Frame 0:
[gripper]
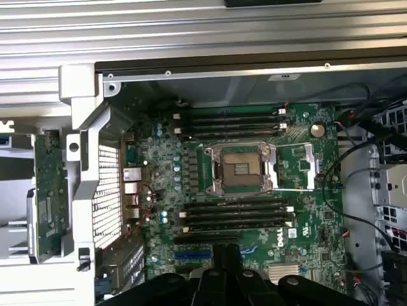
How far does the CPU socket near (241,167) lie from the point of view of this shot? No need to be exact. 14 in
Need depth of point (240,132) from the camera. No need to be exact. 14 in
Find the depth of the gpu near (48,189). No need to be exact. 12 in
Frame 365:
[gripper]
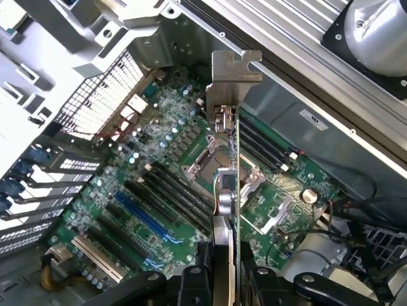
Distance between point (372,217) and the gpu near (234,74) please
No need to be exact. 14 in
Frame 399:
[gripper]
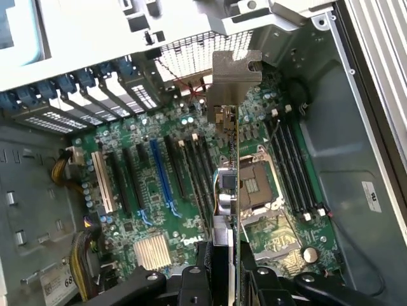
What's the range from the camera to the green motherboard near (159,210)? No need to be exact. 14 in
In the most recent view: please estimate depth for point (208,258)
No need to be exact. 5 in
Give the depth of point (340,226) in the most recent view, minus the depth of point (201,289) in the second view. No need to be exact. 9 in
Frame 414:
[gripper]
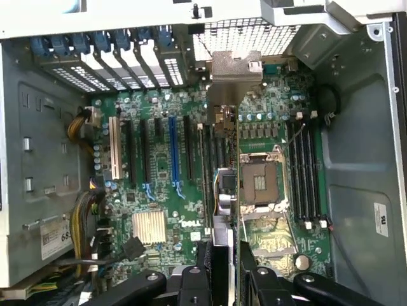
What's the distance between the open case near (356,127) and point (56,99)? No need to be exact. 13 in
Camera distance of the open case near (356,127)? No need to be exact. 10 in
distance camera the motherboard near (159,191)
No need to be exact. 14 in
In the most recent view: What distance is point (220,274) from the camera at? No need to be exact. 5 in
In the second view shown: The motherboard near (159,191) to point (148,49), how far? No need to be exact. 7 in
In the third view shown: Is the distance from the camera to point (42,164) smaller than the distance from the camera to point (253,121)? yes
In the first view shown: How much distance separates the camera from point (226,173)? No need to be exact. 14 in
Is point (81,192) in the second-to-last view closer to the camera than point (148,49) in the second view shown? no
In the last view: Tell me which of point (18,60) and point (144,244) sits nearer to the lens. point (18,60)
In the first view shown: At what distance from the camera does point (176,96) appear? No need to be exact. 12 in
